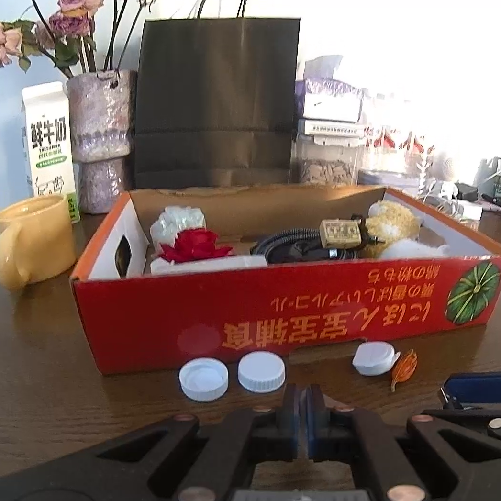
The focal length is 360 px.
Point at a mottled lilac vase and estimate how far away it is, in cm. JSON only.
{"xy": [102, 100], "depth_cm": 41.8}
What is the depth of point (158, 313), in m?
0.20
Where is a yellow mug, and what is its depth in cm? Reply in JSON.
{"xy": [35, 240], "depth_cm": 28.6}
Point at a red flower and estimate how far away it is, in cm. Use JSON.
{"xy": [194, 244], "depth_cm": 27.7}
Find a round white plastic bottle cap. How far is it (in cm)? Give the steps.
Location: (261, 370)
Opposite edges: (238, 372), (284, 372)
Span in pixels = 284 - 238 = 46 px
Physical span ≈ 2.9 cm
Distance = focal length * physical span / span in pixels = 360 * 2.9 / 46 = 22.7 cm
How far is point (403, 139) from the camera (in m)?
0.64
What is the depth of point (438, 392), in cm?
21.7
